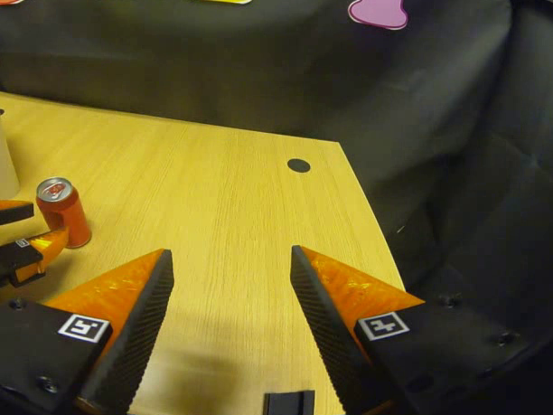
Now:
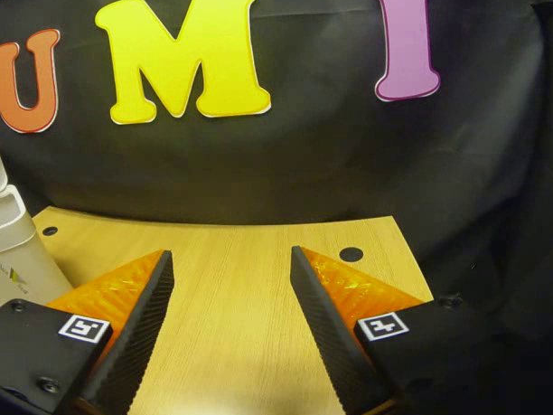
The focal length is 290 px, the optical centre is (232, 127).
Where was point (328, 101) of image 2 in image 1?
[303, 9]
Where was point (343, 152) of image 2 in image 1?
[306, 60]
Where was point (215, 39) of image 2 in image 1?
out of view
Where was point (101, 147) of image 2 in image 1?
[73, 22]
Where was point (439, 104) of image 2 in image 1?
[401, 45]
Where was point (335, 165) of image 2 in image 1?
[296, 71]
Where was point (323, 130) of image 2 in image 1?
[293, 34]
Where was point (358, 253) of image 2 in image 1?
[304, 165]
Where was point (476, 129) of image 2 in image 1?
[433, 76]
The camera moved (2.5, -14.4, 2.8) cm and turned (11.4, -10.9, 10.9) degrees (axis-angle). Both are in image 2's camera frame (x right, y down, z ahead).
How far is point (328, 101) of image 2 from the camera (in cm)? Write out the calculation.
Match in image 1: (303, 9)
Lens distortion: too large to triangulate
Depth ≈ 52.4 cm
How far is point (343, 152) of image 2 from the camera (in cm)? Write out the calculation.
Match in image 1: (306, 60)
Lens distortion: too large to triangulate
Depth ≈ 56.5 cm
